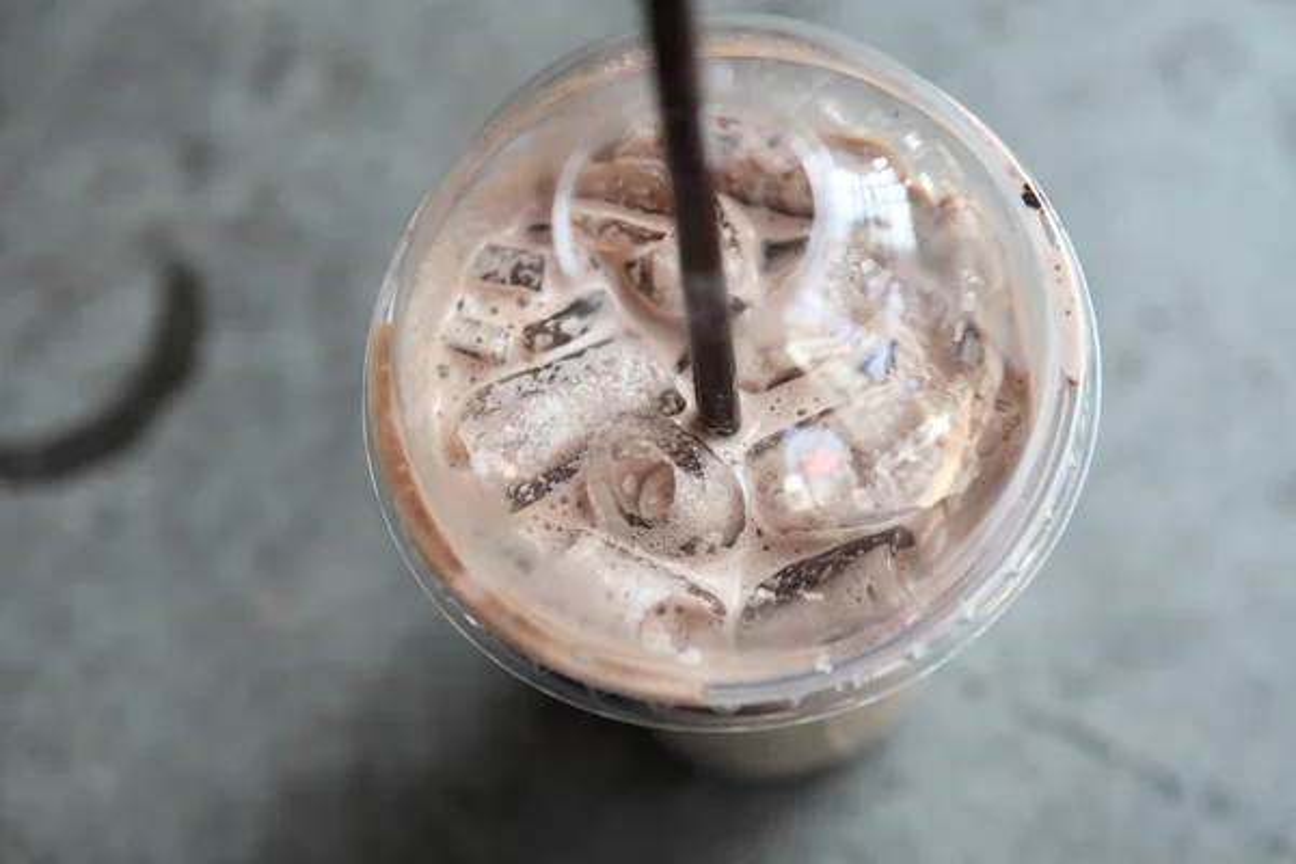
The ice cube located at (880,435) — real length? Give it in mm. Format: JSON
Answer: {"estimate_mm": 37}
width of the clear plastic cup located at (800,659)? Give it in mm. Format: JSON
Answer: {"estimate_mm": 96}
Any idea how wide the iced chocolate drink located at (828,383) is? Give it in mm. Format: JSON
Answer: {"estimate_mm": 94}
